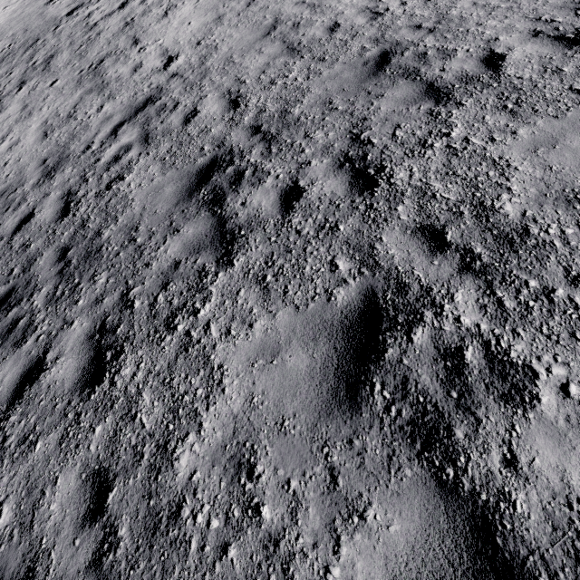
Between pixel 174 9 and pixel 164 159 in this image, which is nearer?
pixel 164 159

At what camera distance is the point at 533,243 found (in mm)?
2846

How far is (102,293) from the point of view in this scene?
163 inches

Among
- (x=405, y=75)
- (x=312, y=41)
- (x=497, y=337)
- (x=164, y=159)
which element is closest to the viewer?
(x=497, y=337)

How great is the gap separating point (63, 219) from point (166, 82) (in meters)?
4.81

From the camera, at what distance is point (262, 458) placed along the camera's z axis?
2.43m

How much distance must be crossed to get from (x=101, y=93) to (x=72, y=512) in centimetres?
1014

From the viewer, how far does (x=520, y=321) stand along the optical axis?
8.17 feet

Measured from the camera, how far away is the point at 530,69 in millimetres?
4355

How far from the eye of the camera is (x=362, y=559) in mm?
1927

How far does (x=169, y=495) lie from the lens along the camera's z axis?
2.46 meters

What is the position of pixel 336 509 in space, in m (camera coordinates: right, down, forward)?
(0.34, 1.60, 2.11)

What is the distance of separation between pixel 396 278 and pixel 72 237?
18.4ft

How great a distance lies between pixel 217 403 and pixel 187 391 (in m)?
0.38

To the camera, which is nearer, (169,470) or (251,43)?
(169,470)

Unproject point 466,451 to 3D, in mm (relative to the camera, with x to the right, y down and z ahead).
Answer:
(1273, 1168, 2094)

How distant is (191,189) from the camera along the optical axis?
5008mm

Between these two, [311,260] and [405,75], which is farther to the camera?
[405,75]

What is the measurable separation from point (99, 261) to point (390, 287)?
14.4ft

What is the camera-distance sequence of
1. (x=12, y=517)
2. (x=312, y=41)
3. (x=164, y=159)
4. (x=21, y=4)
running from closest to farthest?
(x=12, y=517) < (x=164, y=159) < (x=312, y=41) < (x=21, y=4)

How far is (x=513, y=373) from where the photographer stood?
7.51 ft

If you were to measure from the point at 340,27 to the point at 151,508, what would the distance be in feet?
31.4

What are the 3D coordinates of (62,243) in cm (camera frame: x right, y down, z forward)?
(-414, -85, 526)
